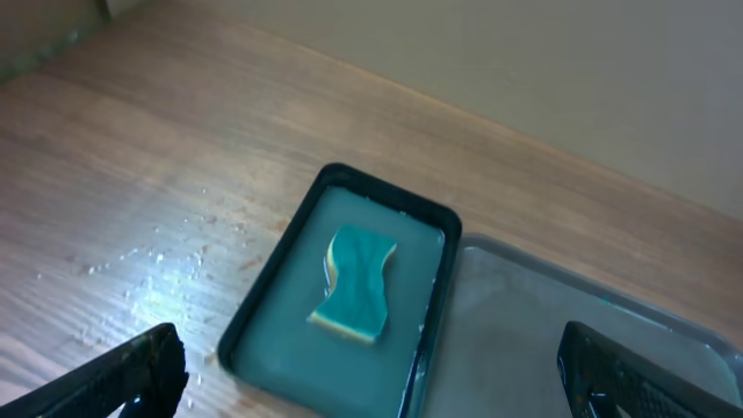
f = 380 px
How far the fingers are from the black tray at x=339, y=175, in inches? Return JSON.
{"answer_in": 15.5}
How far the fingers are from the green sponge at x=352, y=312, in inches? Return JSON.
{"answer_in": 11.3}
